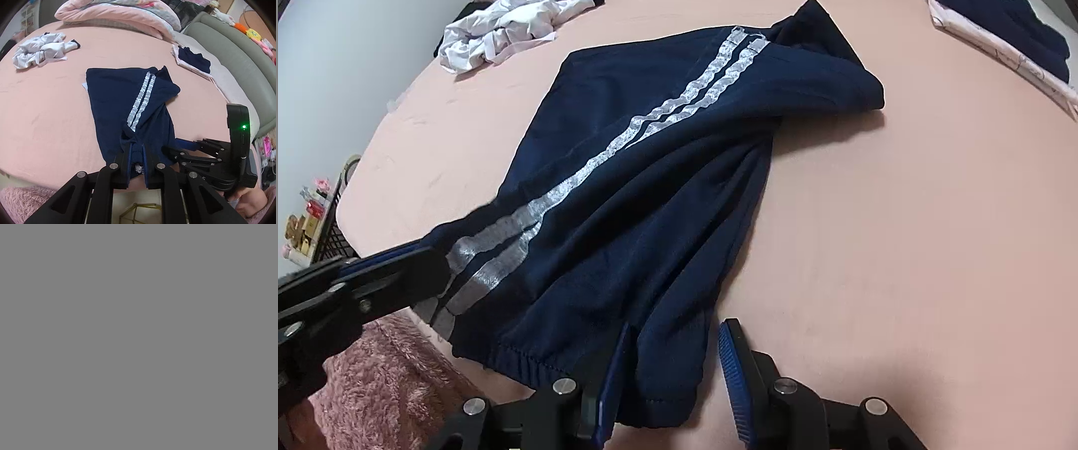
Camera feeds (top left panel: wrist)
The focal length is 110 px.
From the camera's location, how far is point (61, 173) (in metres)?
0.119

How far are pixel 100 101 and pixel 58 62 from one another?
0.768 feet

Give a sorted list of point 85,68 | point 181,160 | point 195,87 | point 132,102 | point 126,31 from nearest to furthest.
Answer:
point 181,160, point 132,102, point 85,68, point 195,87, point 126,31

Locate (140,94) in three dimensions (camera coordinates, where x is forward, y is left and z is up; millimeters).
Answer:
(221, -7, 48)

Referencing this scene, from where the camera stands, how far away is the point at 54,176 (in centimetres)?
11.2

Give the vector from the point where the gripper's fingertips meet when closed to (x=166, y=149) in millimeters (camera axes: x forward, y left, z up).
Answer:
(24, -47, -16)

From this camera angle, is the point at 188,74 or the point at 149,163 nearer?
the point at 149,163

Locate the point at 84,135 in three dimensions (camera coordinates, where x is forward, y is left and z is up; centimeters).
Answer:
(16.4, 8.9, -3.1)

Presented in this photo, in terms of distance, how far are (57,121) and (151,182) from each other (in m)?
0.188

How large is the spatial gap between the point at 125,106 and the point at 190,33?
153.2cm

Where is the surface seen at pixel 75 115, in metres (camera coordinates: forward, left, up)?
(0.176, 0.114, 0.002)

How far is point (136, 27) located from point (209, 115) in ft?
2.283

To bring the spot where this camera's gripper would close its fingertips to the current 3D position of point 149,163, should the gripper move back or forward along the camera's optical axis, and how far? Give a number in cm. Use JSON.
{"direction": "back", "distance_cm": 4.9}

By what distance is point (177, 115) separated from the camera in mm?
246

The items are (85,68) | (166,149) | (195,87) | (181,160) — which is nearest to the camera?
(181,160)

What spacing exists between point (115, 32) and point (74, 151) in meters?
0.647

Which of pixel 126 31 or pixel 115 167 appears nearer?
pixel 115 167

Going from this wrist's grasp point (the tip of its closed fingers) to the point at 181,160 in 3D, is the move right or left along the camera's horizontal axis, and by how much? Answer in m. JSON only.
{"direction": "right", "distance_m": 0.063}

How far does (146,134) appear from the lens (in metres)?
0.179

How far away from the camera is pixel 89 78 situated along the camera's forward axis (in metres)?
0.219

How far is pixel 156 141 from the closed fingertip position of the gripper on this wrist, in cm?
5.6

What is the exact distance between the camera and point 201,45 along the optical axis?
2.820 ft

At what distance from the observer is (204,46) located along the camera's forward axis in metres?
0.819

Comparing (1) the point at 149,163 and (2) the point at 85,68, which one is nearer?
(1) the point at 149,163

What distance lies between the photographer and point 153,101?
8.33 inches

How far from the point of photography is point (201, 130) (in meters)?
0.245

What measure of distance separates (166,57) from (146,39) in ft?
0.725
